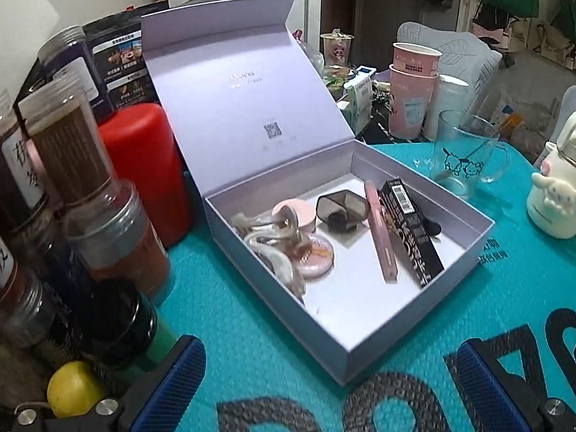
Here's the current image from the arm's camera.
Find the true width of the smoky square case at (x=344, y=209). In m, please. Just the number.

0.060

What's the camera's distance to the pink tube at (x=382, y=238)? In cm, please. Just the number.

33.9

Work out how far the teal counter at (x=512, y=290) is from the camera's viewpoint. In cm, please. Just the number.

32.0

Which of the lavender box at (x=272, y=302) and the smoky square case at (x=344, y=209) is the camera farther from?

smoky square case

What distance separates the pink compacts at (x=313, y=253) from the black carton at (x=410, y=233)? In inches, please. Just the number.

3.9

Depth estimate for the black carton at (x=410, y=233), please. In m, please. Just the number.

0.312

